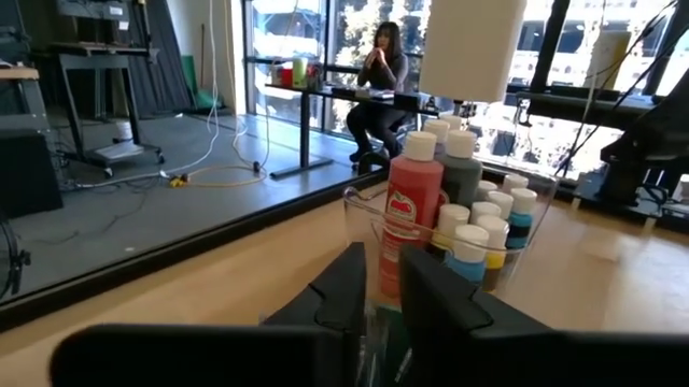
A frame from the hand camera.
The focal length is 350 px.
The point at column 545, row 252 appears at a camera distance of 0.47 meters.
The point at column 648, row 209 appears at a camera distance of 0.58 meters.
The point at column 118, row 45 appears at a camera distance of 2.71 meters.
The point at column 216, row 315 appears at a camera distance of 0.32 meters.
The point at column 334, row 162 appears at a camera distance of 3.50 meters.
